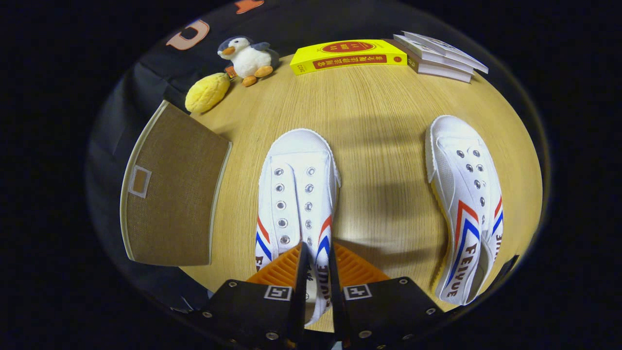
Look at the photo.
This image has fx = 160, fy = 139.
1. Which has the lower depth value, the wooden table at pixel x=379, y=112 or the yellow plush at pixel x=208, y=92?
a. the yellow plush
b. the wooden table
b. the wooden table
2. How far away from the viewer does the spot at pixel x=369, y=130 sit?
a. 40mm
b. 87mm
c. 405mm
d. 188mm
d. 188mm
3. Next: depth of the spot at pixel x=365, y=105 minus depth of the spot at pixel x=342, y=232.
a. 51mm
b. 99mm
a. 51mm
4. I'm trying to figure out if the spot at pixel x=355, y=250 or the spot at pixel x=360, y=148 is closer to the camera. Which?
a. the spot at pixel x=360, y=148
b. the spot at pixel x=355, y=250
b. the spot at pixel x=355, y=250
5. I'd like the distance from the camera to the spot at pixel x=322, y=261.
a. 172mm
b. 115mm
b. 115mm
